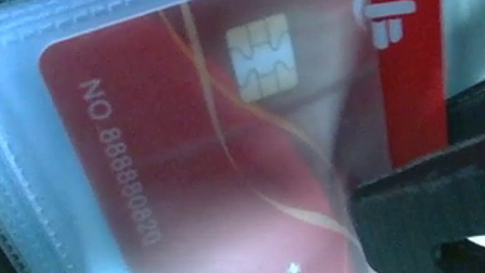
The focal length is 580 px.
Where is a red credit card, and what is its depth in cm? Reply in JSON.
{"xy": [227, 114], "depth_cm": 7.9}
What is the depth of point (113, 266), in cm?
8.7
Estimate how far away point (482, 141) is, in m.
0.071
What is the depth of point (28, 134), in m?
0.074
